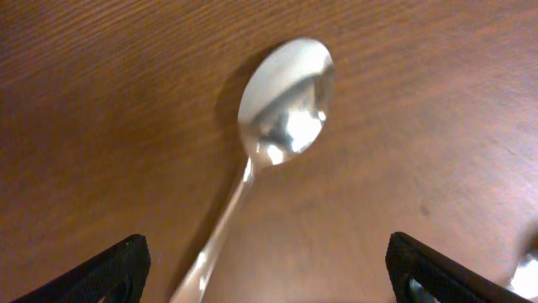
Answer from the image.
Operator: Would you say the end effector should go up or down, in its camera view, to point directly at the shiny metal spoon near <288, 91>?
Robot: up
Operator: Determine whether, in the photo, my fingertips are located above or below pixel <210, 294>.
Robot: Above
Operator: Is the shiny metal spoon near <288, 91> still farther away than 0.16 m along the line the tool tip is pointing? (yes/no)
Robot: No
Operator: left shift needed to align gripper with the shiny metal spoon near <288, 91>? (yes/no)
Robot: No
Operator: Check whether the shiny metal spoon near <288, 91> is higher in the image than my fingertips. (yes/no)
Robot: Yes
